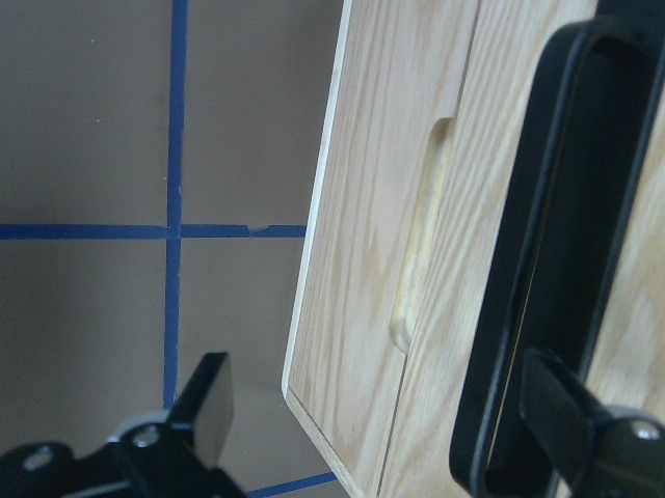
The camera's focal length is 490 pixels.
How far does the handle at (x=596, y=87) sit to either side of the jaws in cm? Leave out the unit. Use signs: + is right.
6.9
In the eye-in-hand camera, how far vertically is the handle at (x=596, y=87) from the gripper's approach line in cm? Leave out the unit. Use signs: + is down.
-8.9
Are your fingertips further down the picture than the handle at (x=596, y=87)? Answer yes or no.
Yes
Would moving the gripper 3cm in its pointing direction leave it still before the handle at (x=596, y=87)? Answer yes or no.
No
